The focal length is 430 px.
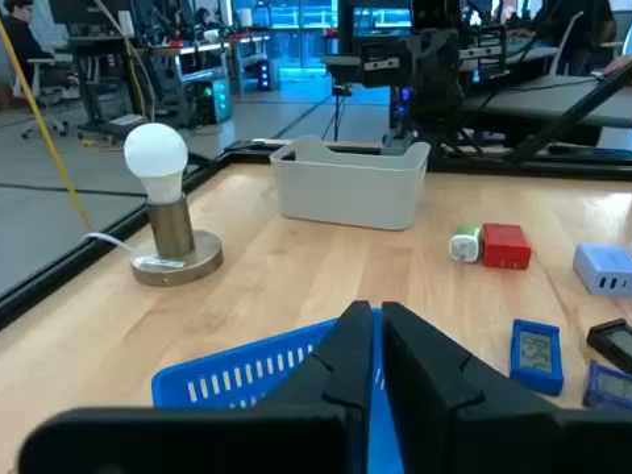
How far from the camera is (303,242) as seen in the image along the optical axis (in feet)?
1.70

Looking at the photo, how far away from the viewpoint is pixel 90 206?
2859 mm

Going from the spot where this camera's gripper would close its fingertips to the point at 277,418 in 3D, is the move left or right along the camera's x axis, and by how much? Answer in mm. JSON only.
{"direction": "left", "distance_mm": 18}

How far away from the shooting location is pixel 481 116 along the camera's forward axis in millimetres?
932

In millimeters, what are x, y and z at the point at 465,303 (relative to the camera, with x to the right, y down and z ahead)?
(142, 63, 397)

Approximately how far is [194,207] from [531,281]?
45.6 cm

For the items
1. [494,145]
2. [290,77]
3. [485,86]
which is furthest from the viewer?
[290,77]

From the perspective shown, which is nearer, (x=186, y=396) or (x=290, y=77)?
(x=186, y=396)

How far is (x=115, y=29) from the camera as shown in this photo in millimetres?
3709

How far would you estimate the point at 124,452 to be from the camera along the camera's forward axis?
3.7cm

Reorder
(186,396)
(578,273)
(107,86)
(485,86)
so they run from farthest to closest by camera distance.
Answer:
(107,86) > (485,86) > (578,273) > (186,396)

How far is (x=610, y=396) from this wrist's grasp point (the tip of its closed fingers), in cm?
26.2

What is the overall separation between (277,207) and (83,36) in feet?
13.24

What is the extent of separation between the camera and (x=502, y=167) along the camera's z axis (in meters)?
0.71

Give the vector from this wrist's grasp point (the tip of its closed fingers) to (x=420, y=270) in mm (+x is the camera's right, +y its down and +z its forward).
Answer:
(97, 16, 342)

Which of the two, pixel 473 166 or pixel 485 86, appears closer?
pixel 473 166

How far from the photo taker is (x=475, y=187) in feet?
2.19

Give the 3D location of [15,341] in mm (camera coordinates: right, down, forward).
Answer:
(-258, 90, 374)

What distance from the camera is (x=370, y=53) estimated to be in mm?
562

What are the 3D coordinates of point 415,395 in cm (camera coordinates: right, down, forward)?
(1.8, 2.8, 7.4)

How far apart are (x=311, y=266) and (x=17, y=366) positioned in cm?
27.3

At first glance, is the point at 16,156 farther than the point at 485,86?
Yes

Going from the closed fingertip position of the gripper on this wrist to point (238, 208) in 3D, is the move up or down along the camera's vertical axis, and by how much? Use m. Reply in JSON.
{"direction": "up", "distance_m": 0.061}

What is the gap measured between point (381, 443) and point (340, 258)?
0.24 m

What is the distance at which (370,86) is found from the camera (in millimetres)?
578

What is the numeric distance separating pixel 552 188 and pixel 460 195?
15.5 centimetres

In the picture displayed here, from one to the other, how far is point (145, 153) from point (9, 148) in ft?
15.50
